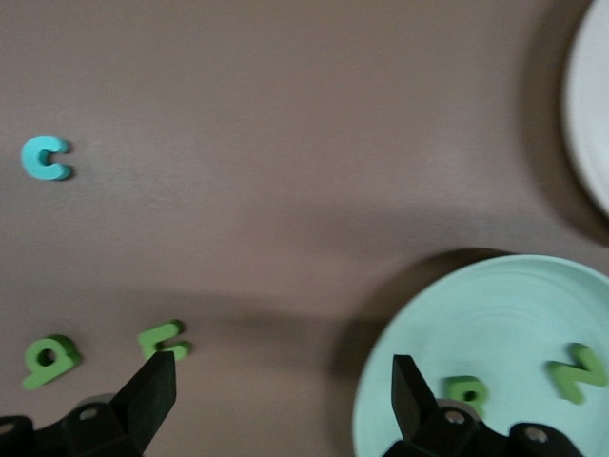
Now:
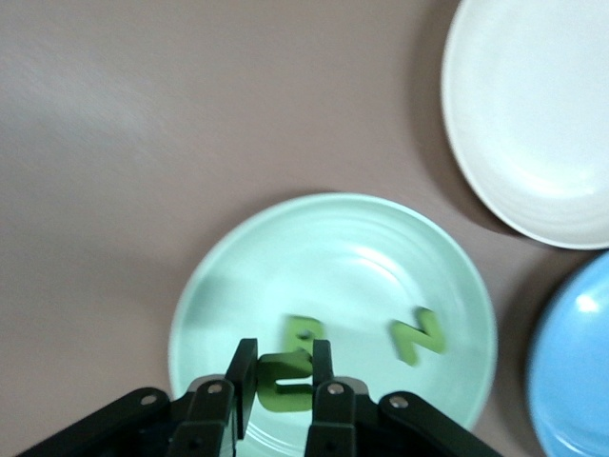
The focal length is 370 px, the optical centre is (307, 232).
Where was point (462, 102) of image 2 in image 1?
[586, 137]
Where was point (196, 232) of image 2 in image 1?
[343, 317]
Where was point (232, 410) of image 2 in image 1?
on the gripper
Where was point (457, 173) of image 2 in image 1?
[583, 204]
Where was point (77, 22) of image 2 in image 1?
[197, 142]
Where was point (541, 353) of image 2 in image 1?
out of view
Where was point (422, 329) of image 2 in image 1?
[580, 366]
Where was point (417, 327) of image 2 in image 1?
[574, 364]
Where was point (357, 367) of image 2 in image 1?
[521, 414]
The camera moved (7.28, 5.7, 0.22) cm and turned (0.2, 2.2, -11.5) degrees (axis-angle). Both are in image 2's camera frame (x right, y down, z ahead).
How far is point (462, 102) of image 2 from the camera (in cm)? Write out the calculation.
In image 1: (586, 137)
Lens distortion: small
Corrected for the turn = (586, 137) rotated by (-0.2, -2.2, 11.5) degrees = (577, 195)
Disparity in x = 577 - 462 = 115 px
Pixels from centre = 577 - 307 = 270 px
Depth = (focal length · move right - pixels from centre · move ahead) / disparity = (370 · 7.28 - 270 · 0.22) / 115 = (2693.6 - 59.4) / 115 = 2634.2 / 115 = 22.9 cm
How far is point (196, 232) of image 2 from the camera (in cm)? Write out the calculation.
In image 1: (343, 317)
Lens distortion: small
Corrected for the turn = (343, 317) rotated by (-0.2, -2.2, 11.5) degrees = (311, 322)
Disparity in x = 311 - 196 = 115 px
Pixels from centre = 311 - 307 = 4 px
Depth = (focal length · move right - pixels from centre · move ahead) / disparity = (370 · 7.28 - 4 · 0.22) / 115 = (2693.6 - 0.88) / 115 = 2692.72 / 115 = 23.4 cm
